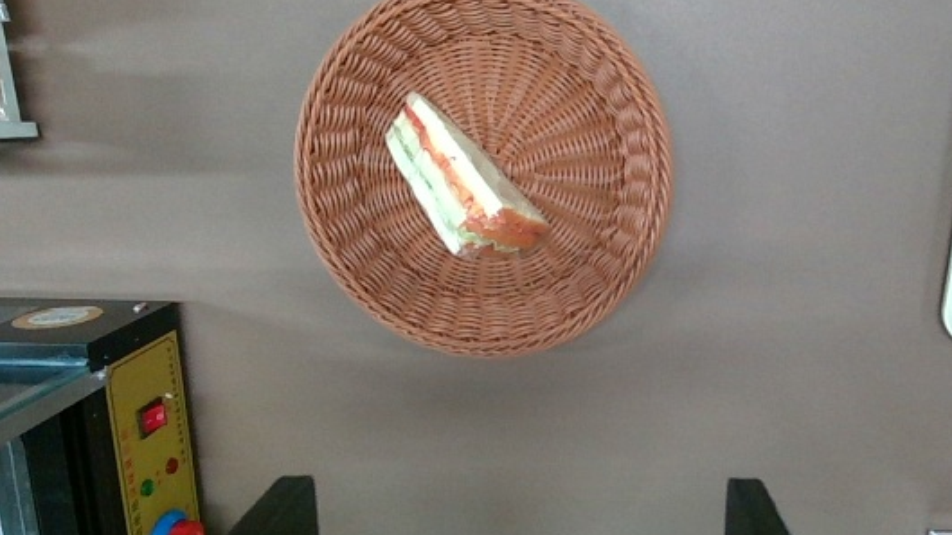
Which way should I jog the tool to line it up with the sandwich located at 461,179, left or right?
left
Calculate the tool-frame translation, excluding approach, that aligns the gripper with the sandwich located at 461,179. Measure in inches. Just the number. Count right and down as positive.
-2.7, -2.2
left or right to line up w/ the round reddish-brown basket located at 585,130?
right
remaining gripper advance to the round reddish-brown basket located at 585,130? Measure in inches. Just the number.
16.8
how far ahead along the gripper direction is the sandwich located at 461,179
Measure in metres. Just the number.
0.341
